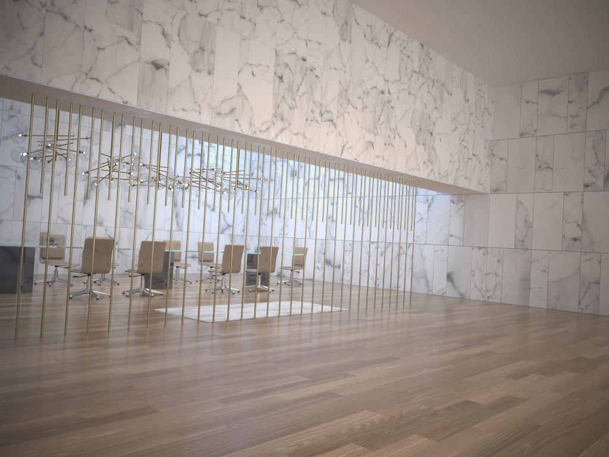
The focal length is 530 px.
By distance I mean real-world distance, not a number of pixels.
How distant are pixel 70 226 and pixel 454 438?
12.2m

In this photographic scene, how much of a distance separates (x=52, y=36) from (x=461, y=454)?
5056 millimetres

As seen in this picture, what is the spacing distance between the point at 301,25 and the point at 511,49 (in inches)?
184

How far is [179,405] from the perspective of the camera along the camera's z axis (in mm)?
3476

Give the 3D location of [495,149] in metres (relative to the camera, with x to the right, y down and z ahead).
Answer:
(4.45, -1.85, 12.28)

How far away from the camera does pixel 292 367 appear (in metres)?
4.71

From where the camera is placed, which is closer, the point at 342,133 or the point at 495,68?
the point at 342,133

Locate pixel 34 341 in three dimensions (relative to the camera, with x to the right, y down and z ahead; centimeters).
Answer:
(-266, 111, 519)

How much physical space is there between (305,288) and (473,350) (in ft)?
23.2

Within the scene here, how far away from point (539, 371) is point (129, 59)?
530 cm

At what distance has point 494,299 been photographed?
12089mm

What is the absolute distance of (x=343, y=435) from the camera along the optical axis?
3101mm

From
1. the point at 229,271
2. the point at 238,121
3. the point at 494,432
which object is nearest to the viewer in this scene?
the point at 494,432

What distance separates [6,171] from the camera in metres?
12.1

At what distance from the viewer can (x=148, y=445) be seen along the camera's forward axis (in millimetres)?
2792

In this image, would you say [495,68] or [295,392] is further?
[495,68]

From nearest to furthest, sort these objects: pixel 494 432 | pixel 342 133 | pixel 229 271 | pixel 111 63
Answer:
pixel 494 432 → pixel 111 63 → pixel 342 133 → pixel 229 271

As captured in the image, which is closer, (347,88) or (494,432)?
(494,432)

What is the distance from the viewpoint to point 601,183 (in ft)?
35.1

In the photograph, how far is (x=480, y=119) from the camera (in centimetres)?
1188

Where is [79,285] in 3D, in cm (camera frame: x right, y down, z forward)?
(-451, 115, 1059)

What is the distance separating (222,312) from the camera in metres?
7.76

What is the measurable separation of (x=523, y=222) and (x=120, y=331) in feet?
30.0
